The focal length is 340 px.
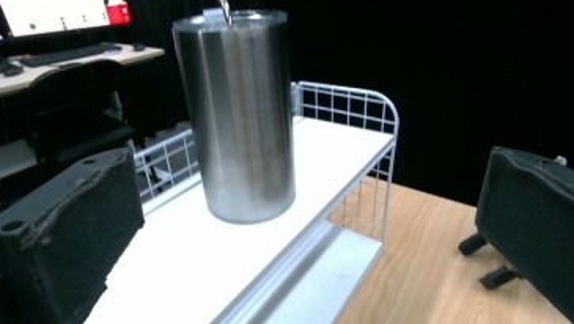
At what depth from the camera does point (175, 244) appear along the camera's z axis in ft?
0.921

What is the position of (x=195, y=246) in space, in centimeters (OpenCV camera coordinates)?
(-7.4, 6.9, 27.7)

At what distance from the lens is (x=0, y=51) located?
5.270 ft

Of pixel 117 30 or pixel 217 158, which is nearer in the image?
pixel 217 158

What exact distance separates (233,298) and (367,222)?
41.0 cm

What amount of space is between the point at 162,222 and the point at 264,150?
0.119m

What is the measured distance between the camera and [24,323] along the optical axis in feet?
0.202

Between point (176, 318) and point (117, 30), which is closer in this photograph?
point (176, 318)

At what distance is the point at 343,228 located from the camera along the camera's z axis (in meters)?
0.564

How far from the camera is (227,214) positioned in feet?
0.973

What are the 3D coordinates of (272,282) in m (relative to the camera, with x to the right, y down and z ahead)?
(-0.020, 0.168, 0.473)

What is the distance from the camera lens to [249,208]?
11.41 inches

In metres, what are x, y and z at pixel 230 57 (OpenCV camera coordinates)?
(-0.039, -0.072, 0.236)

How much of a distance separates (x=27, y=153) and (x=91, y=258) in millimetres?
2006

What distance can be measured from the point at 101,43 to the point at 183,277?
2.147 m

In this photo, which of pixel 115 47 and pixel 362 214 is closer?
pixel 362 214

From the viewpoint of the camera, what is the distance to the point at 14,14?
152.1 cm

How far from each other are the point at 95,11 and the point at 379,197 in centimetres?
188.6

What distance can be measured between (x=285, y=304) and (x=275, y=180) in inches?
8.99

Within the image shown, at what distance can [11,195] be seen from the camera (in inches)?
72.16

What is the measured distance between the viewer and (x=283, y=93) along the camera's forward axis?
0.892 ft

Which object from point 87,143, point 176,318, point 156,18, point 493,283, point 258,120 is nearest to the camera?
point 176,318

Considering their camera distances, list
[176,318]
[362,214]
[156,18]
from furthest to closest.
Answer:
1. [156,18]
2. [362,214]
3. [176,318]
